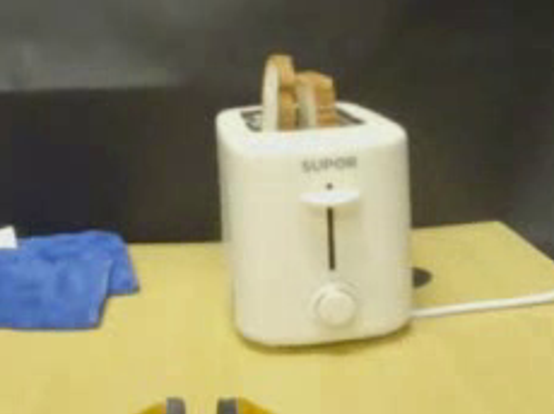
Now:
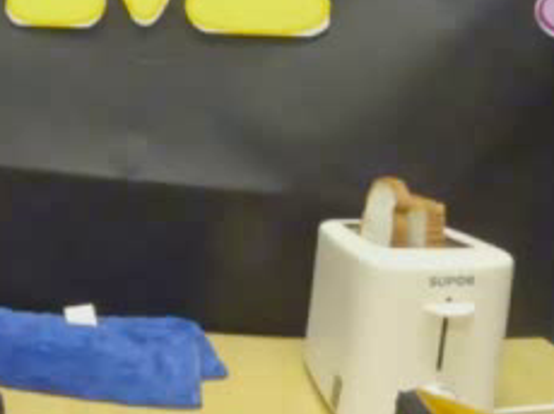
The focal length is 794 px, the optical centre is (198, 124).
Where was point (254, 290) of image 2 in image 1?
[174, 193]
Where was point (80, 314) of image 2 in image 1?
[0, 237]
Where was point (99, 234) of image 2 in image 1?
[9, 152]
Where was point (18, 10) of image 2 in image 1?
out of view
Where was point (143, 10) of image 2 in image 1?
out of view
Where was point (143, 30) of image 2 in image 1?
out of view
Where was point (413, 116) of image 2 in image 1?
out of view
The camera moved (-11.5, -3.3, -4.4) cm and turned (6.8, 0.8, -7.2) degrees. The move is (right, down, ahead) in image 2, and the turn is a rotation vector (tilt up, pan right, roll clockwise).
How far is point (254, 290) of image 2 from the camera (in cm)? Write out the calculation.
In image 1: (174, 193)
Lens distortion: too large to triangulate
Depth by eye ≈ 84.8 cm
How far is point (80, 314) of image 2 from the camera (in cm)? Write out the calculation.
In image 1: (0, 237)
Lens distortion: too large to triangulate
Depth by eye ≈ 84.9 cm
